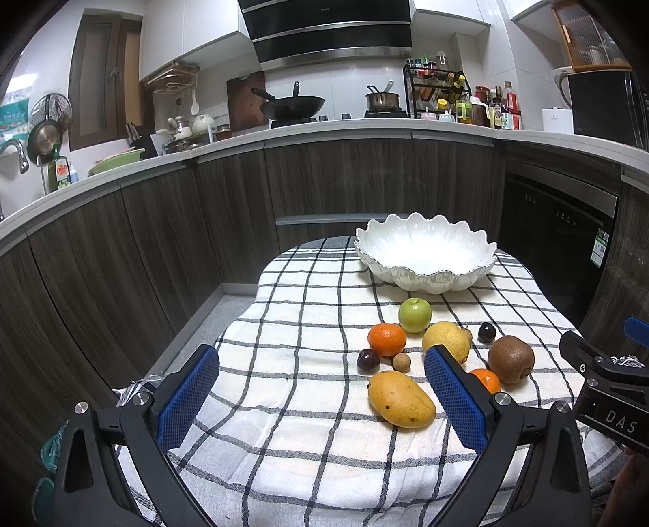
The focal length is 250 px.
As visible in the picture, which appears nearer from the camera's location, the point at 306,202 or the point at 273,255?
the point at 306,202

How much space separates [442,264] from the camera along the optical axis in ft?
1.559

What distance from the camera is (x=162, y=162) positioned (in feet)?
2.546

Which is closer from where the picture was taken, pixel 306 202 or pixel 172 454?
pixel 172 454

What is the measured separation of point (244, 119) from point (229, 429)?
1.654m

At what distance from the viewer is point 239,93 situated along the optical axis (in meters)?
1.229

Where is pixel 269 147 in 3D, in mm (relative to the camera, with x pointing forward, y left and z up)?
(907, 212, 526)

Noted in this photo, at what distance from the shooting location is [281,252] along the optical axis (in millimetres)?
1152

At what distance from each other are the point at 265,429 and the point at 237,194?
3.348 ft

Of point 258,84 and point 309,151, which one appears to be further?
point 258,84

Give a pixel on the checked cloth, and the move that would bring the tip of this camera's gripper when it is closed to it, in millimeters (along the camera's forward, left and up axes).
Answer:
[308,316], offset (254, 19, -29)

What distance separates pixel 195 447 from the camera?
0.183 meters

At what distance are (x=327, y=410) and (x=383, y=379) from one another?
6.8 centimetres

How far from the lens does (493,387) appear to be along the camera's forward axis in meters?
0.188

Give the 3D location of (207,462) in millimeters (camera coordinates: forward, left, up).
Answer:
(170, 110, -179)

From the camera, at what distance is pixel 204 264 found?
115.3 cm

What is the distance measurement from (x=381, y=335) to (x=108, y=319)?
0.826 meters

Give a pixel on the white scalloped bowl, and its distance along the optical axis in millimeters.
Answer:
(425, 253), 523 millimeters

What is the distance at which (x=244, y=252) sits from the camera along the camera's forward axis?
3.882 feet
